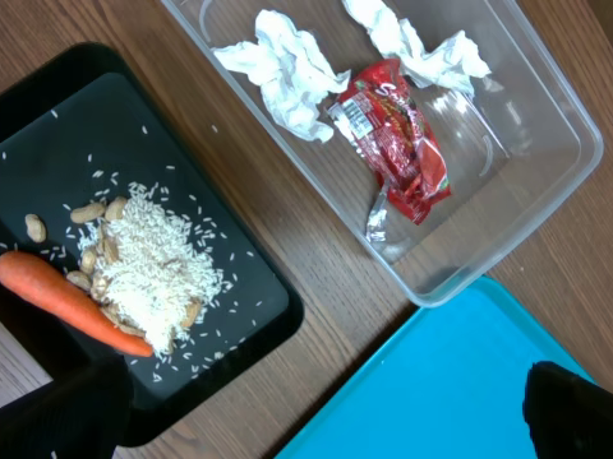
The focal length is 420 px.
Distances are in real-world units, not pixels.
**How far is pixel column 571, row 284 from pixel column 608, row 193? Use a full sentence.**
The 3D distance between pixel column 571, row 284 and pixel column 608, row 193 comes to 100 millimetres.

**Which one is more distant from the lens: pixel column 571, row 284 or pixel column 59, row 49? Use a full sentence.**
When pixel column 571, row 284 and pixel column 59, row 49 are compared by camera distance, the farther is pixel column 571, row 284.

**what depth is pixel column 100, row 199 at
Use a full sentence.**
From the lens, pixel column 100, row 199 is about 348 millimetres away.

**Camera distance of pixel column 341, row 351? Use a full sentence.**
The distance between the camera and pixel column 341, row 351 comes out to 383 millimetres.

